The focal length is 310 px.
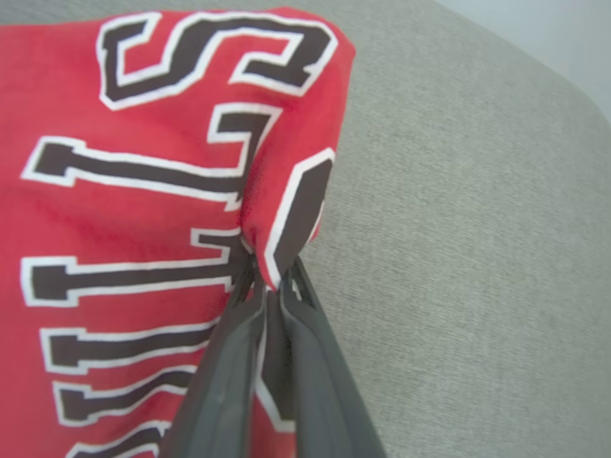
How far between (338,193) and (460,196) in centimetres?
8.4

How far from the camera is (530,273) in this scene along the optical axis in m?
0.205

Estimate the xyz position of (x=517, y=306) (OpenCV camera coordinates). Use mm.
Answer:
(129, 47, 194)

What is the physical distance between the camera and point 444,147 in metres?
0.208

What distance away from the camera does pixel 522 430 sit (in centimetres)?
17.4

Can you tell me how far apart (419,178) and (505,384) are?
129 millimetres

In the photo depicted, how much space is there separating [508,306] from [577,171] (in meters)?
0.152

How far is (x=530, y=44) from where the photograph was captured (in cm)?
43.2

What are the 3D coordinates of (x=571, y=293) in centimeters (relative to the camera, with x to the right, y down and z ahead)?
(18.1, 4.4, 21.6)

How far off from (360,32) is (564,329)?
23.6cm

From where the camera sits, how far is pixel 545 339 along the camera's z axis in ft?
0.644

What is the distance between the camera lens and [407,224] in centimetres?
18.0

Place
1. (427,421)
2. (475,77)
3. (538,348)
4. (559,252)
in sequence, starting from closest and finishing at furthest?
1. (427,421)
2. (538,348)
3. (559,252)
4. (475,77)

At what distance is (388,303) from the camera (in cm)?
16.3

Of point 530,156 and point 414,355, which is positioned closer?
point 414,355

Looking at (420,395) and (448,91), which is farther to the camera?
(448,91)

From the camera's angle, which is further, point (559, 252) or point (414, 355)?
point (559, 252)

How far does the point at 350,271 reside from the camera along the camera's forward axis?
0.524 ft

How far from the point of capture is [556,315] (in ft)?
0.673

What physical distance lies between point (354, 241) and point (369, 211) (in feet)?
0.065

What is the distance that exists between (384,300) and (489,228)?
0.092 m

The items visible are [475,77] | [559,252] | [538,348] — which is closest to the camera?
[538,348]

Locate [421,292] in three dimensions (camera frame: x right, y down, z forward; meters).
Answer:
(0.063, 0.035, 0.171)
